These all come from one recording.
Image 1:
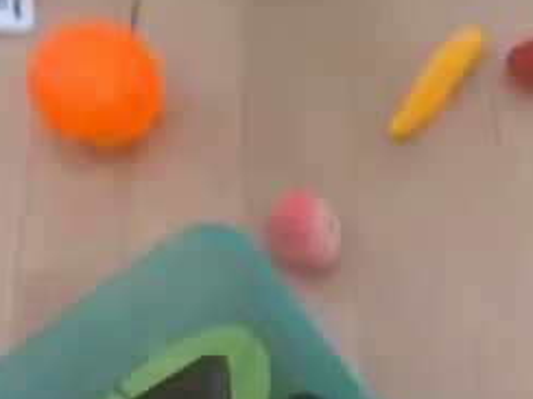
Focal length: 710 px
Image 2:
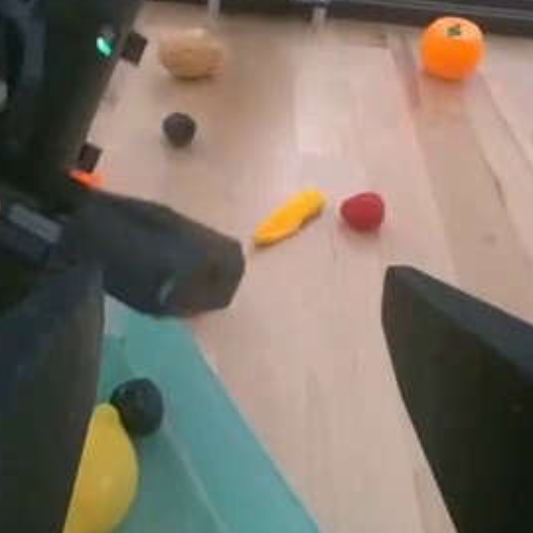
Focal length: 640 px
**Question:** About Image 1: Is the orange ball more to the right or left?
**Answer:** left

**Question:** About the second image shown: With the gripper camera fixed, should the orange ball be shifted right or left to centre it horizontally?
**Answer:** left

